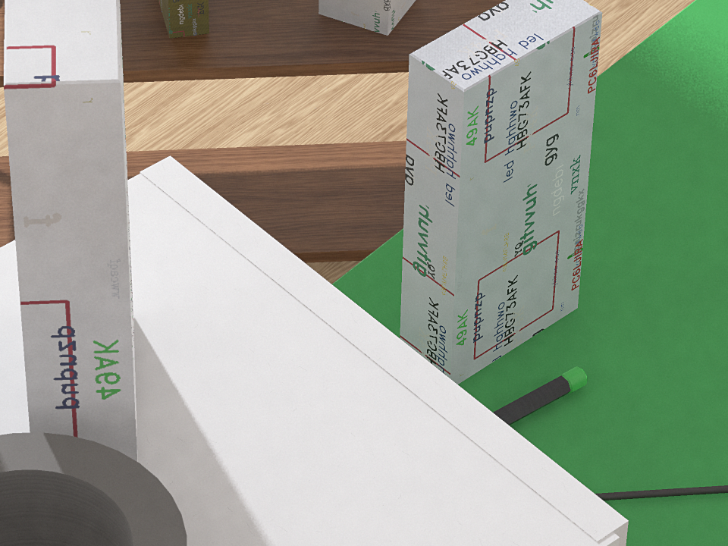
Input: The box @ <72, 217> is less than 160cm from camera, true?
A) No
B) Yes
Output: B) Yes
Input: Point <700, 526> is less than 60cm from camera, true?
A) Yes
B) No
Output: B) No
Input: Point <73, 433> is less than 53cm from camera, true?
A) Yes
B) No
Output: B) No
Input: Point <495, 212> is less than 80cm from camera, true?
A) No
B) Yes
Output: A) No
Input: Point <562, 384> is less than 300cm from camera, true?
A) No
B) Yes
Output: B) Yes
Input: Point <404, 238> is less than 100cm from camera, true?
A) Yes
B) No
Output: B) No
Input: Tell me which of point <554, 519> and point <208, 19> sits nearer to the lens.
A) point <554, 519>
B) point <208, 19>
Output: A) point <554, 519>
